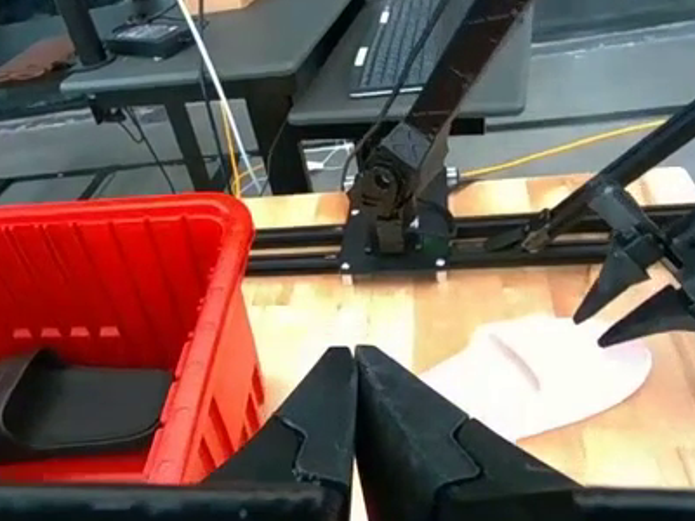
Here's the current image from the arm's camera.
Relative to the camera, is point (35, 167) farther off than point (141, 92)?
Yep
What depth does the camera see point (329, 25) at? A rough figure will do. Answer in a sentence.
The distance between the lens and point (329, 25) is 992 millimetres.
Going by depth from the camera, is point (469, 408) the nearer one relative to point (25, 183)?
Yep
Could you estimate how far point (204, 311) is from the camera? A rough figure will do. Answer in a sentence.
In camera coordinates, point (204, 311) has a depth of 356 millimetres.
